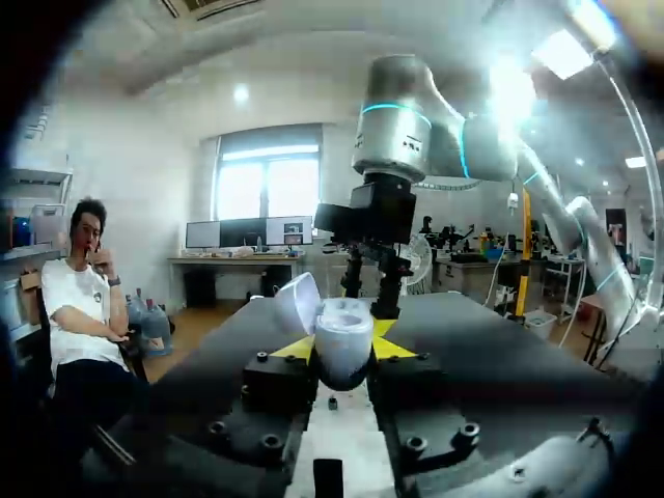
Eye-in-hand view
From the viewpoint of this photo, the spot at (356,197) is 26.5 cm away.
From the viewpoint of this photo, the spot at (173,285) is 215.6 cm away.
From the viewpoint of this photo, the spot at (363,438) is 15.4 cm away.
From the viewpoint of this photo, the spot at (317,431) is 16.4 cm away.
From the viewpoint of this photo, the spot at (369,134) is 22.4 cm away.
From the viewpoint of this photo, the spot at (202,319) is 204.3 cm away.
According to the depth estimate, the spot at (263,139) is 269.7 cm from the camera.
